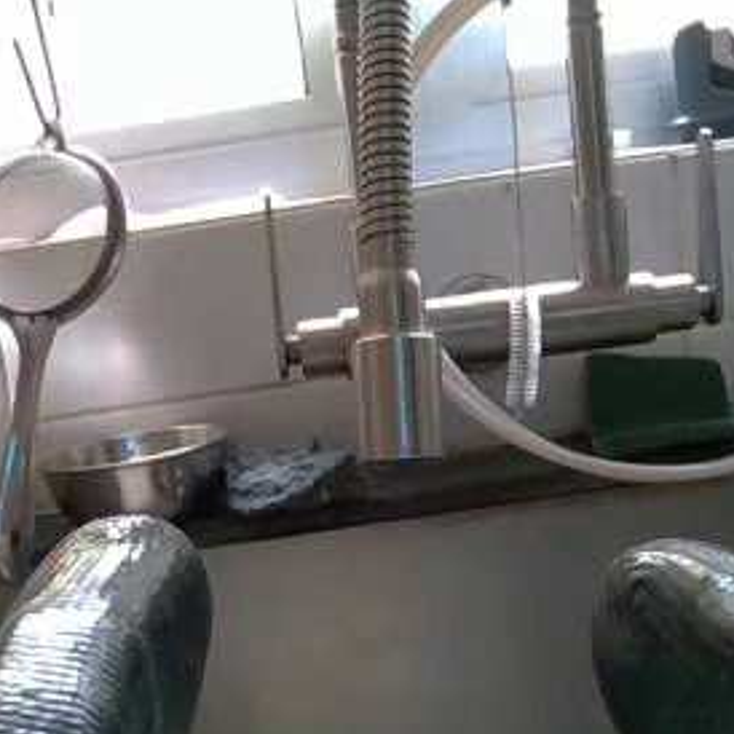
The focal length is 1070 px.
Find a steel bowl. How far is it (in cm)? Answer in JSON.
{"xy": [159, 470], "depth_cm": 45.7}
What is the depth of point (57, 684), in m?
0.067
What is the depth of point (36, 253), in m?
0.481
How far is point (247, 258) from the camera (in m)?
0.487
